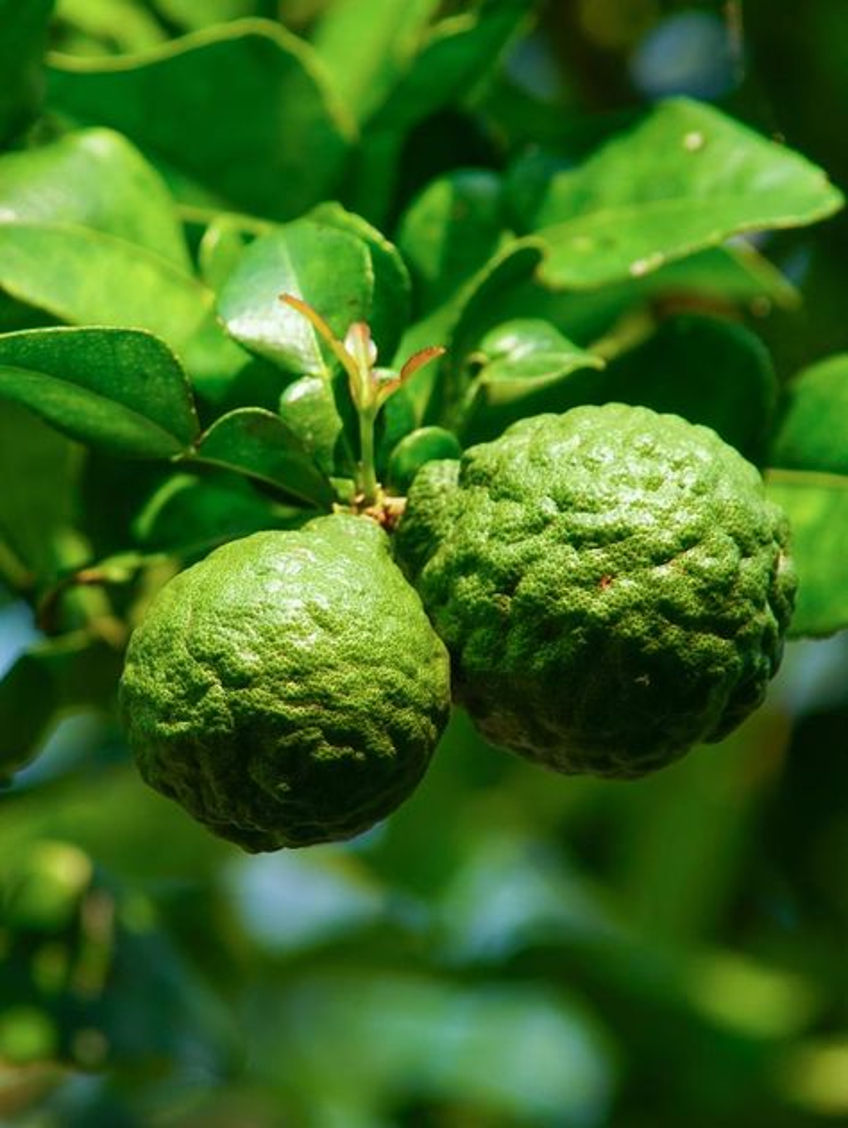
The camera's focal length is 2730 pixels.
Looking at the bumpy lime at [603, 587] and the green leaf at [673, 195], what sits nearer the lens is the bumpy lime.
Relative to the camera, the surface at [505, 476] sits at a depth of 41 centimeters.
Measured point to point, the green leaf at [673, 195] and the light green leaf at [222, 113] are 8 centimeters apart.
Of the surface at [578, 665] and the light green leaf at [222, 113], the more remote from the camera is the light green leaf at [222, 113].
